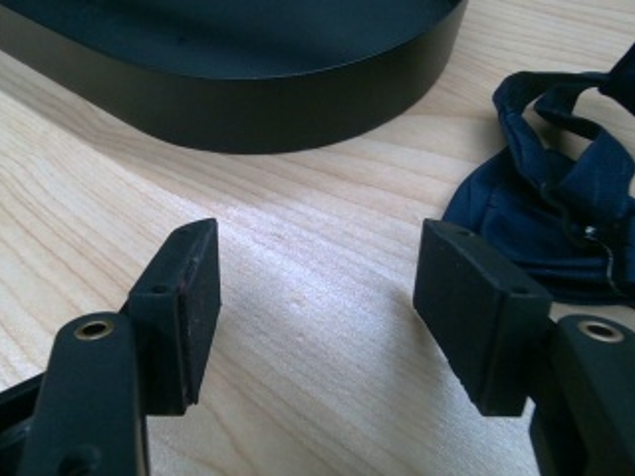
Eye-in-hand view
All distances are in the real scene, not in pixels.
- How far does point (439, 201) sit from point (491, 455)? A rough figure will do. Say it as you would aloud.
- seven centimetres
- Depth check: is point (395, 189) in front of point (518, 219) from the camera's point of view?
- no
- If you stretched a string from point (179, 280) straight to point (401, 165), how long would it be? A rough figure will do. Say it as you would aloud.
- nine centimetres
